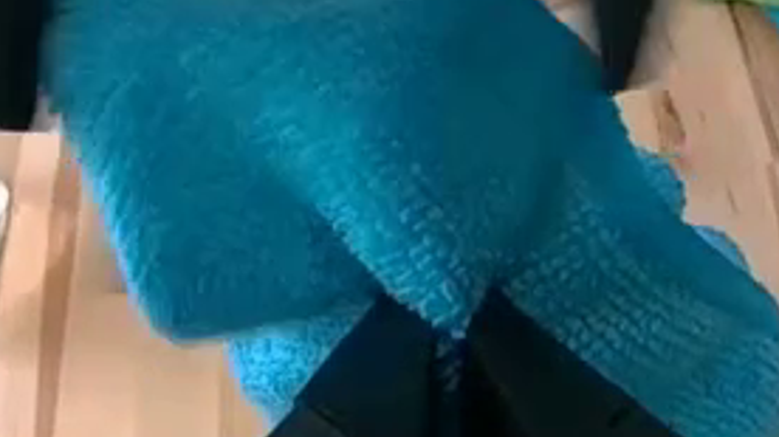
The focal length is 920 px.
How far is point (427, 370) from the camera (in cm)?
8.1
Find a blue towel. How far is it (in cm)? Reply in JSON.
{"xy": [410, 266], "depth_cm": 9.9}
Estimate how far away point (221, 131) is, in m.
0.106
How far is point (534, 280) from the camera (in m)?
0.108
